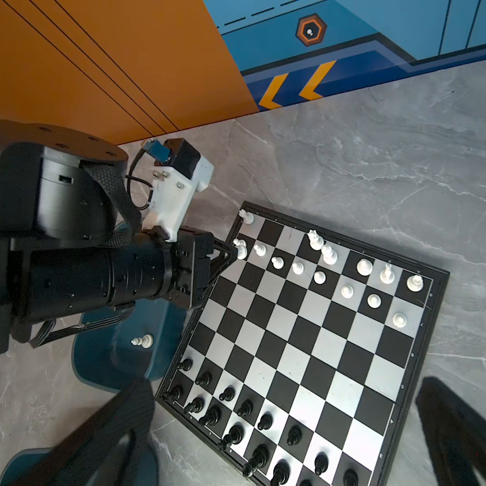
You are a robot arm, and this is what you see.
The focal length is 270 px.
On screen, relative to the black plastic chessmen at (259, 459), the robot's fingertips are higher.
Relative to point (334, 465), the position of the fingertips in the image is higher.
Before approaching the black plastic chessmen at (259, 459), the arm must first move 0.027 meters left and 0.288 meters down.
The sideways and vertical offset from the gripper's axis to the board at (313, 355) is 0.041 meters right and 0.204 meters down.
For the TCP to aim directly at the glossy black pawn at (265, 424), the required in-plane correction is 0.021 meters left and 0.261 meters down.
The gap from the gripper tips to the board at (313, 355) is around 0.281 meters.
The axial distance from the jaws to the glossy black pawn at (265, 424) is 0.142 meters.
